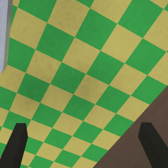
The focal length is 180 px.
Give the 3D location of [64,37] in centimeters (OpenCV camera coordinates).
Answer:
(-2.4, -5.7, 21.5)

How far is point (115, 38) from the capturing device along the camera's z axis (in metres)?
0.22

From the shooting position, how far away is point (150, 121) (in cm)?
113.0

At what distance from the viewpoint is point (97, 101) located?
0.863 ft

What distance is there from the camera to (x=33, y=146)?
0.996 feet

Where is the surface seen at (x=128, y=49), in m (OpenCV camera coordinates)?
(0.055, -0.043, 0.227)

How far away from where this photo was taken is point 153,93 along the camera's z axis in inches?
10.26

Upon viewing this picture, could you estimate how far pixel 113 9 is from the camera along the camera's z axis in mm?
203

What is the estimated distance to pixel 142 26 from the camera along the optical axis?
0.703ft

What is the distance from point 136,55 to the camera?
231mm

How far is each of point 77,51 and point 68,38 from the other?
0.02 metres

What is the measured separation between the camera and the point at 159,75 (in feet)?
0.81

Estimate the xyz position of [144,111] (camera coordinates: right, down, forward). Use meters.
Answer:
(0.359, 0.167, 1.094)

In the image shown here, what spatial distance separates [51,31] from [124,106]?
150 mm
